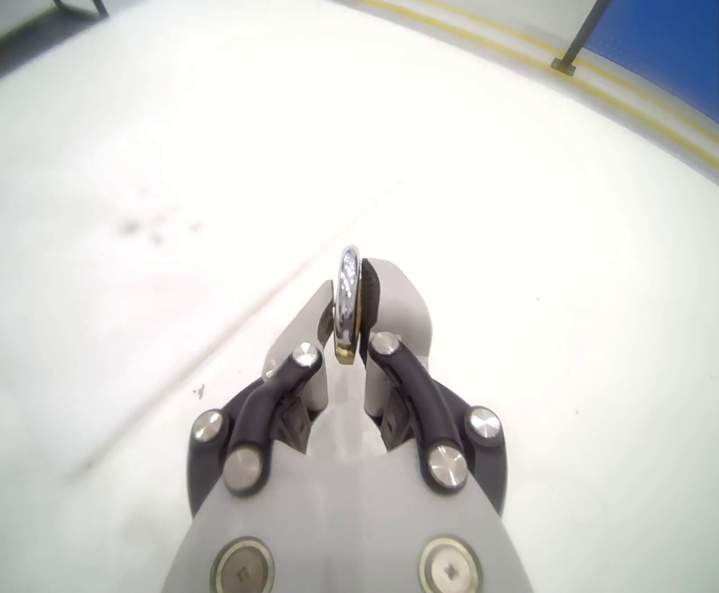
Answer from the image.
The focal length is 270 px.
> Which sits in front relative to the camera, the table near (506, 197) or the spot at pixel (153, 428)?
The spot at pixel (153, 428) is nearer the lens.
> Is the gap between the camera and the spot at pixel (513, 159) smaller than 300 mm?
yes
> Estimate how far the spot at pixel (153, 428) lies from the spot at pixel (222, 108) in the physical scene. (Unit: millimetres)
I'd say 261 mm.
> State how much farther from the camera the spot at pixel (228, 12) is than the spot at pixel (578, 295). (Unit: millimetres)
The spot at pixel (228, 12) sits 133 mm further back.
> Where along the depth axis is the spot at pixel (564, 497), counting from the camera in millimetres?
I'd say 137 mm.
